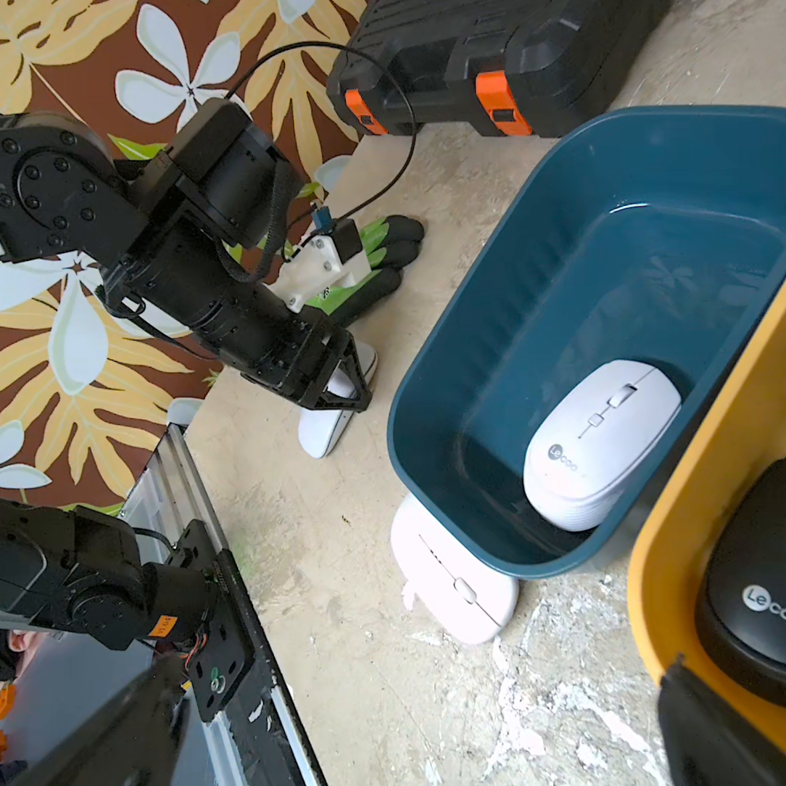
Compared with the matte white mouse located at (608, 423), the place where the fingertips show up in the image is lower.
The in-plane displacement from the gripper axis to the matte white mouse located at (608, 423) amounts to 10.6cm right and 3.3cm down.
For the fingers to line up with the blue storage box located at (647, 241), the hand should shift 15.1cm right.
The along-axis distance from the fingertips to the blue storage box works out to 26.8cm.
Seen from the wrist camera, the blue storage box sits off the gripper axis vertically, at 4.1cm up.
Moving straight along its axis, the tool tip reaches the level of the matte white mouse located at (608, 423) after 17.3cm.
